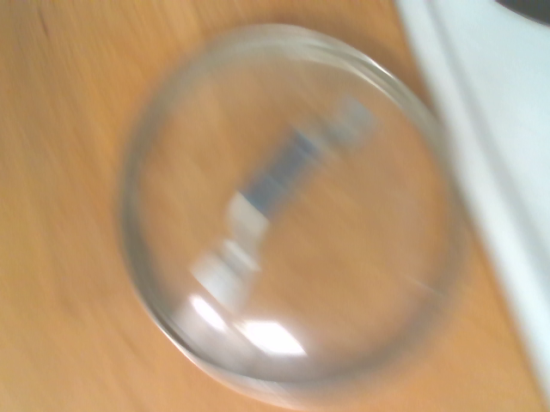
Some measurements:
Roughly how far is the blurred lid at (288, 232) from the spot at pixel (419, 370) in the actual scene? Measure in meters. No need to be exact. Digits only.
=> 0.11
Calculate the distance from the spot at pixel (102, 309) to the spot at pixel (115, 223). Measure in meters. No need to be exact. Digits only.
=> 0.05
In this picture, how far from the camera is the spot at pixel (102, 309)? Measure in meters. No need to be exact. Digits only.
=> 0.32
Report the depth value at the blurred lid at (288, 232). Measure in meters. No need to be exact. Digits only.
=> 0.31
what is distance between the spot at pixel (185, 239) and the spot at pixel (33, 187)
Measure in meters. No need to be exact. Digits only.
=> 0.10
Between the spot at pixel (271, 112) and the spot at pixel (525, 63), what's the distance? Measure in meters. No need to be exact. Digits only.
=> 0.14
